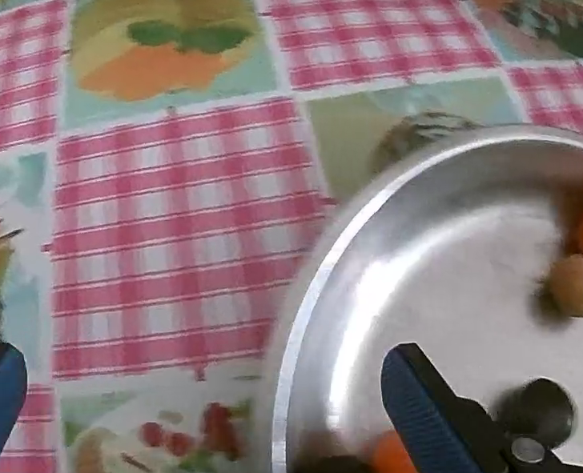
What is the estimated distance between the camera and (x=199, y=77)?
0.244 m

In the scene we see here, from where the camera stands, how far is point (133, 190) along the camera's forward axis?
217 mm

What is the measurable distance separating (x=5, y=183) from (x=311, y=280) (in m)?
0.165

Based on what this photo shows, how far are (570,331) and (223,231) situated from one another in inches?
6.42

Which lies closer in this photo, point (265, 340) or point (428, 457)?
point (428, 457)

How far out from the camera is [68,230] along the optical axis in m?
0.208

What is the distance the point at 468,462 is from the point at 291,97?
0.652 ft

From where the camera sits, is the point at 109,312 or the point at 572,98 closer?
the point at 109,312

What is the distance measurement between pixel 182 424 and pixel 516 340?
0.141 m

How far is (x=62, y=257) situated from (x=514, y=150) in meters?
0.204

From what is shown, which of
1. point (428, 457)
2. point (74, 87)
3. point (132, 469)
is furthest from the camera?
point (74, 87)

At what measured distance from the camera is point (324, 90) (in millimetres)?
241

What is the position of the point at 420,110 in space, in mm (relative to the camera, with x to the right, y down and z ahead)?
(66, -62, 237)

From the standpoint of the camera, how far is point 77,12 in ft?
0.880

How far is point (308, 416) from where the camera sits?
0.531 feet

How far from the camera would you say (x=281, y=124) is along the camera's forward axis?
23.3 centimetres

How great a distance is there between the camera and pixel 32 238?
0.206 m

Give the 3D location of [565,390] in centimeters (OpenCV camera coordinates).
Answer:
(12.1, 6.6, 18.2)

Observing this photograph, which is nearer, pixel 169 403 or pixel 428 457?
pixel 428 457

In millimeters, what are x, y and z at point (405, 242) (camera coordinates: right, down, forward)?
(47, 2, 197)

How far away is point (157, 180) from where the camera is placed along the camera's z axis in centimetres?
21.9

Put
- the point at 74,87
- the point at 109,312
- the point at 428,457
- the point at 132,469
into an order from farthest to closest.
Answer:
the point at 74,87
the point at 109,312
the point at 132,469
the point at 428,457
